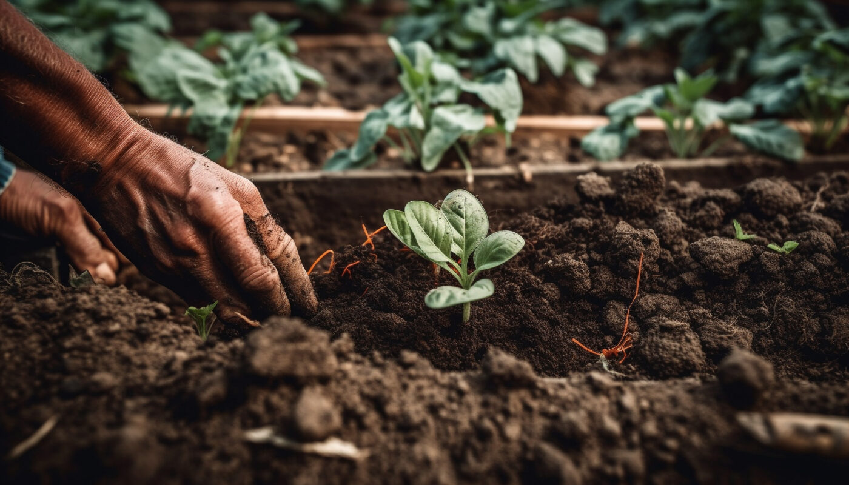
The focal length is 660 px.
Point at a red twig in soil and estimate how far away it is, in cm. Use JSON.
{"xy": [626, 333], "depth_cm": 43.6}
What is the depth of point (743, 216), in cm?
49.6
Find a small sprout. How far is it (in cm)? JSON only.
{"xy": [456, 241], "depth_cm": 43.2}
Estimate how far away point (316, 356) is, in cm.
34.8
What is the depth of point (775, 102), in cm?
64.8
